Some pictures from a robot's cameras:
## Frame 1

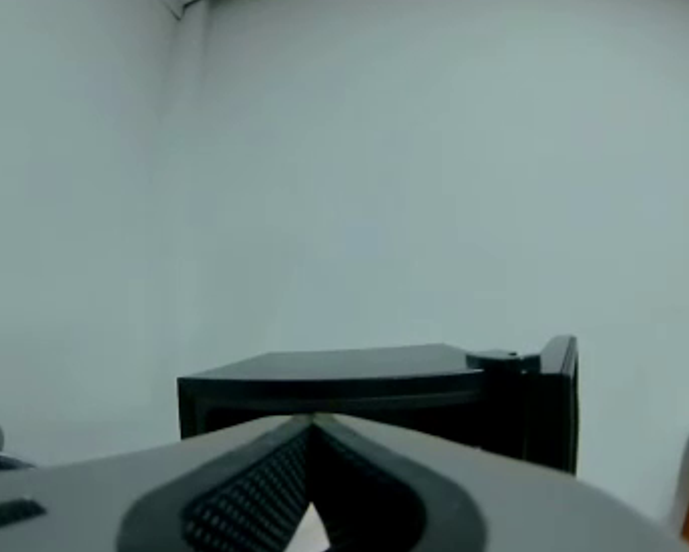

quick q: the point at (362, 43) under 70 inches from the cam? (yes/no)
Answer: Yes.
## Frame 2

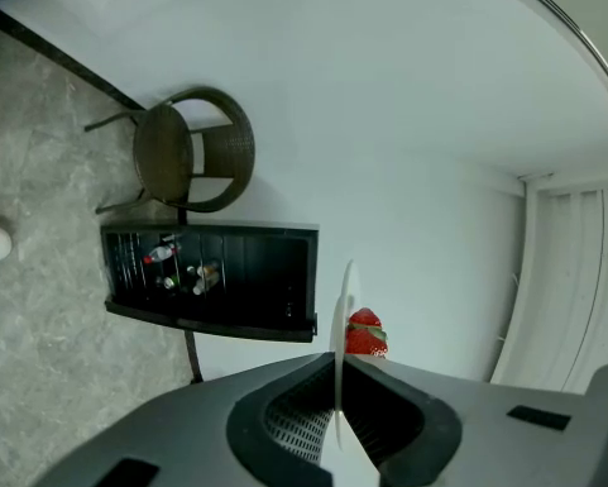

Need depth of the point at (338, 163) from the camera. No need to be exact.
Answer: About 42 inches.
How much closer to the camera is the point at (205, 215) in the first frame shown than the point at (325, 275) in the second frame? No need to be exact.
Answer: 10 inches.
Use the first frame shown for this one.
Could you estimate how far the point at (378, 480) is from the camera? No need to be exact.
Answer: About 3 inches.
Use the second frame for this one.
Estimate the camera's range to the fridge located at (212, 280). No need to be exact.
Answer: About 36 inches.
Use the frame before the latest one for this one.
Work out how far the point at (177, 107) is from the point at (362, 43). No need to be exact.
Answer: About 28 inches.
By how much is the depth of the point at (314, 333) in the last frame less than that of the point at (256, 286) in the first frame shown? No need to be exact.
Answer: 9 inches.
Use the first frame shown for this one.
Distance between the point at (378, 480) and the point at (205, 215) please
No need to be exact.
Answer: About 38 inches.
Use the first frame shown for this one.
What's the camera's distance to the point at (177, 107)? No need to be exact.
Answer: About 36 inches.
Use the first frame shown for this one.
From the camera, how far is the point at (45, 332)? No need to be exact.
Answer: About 21 inches.
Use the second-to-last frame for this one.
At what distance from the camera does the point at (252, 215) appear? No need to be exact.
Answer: About 34 inches.
